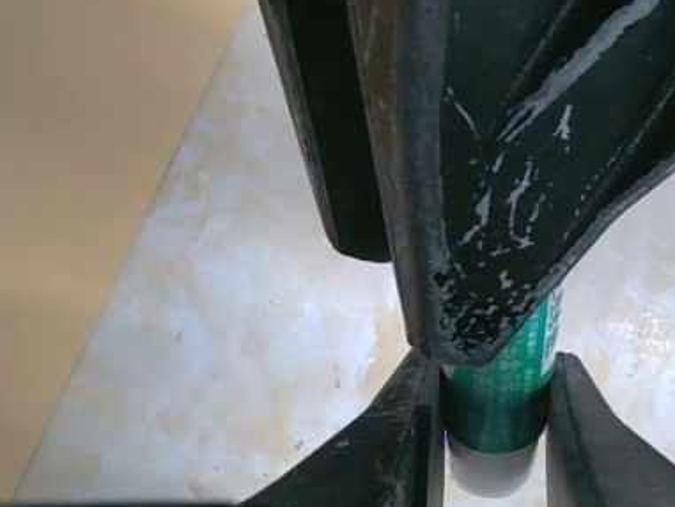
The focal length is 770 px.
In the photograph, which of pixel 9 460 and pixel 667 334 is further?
pixel 667 334

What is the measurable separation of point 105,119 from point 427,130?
0.616 ft

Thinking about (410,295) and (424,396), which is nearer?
(410,295)

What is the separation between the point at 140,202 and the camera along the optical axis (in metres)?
0.24

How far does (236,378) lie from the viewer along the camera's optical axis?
242mm

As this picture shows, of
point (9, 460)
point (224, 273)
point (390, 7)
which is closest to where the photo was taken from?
point (390, 7)

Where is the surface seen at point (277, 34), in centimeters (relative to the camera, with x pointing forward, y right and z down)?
(9.4, -0.7, -2.6)

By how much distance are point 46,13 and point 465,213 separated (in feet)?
0.65

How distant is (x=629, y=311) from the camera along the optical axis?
11.72 inches

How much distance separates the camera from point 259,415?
242 mm

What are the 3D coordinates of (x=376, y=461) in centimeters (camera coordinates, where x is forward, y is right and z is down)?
(9.0, 0.5, 2.4)

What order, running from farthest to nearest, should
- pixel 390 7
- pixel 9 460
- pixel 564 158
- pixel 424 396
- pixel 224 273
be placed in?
pixel 224 273, pixel 9 460, pixel 424 396, pixel 564 158, pixel 390 7

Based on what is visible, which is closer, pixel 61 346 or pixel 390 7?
pixel 390 7

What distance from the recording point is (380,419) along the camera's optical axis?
0.344 feet

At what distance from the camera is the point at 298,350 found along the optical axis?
25.0cm

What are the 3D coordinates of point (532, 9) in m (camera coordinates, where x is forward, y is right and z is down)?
(0.068, 0.018, -0.022)

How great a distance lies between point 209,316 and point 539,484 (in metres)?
0.13

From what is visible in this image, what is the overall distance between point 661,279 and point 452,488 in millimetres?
129

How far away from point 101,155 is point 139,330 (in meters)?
0.05

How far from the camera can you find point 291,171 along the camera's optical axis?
0.847 feet

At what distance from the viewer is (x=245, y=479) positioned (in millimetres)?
238

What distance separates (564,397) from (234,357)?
0.482 ft

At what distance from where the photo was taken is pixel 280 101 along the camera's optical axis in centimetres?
26.0
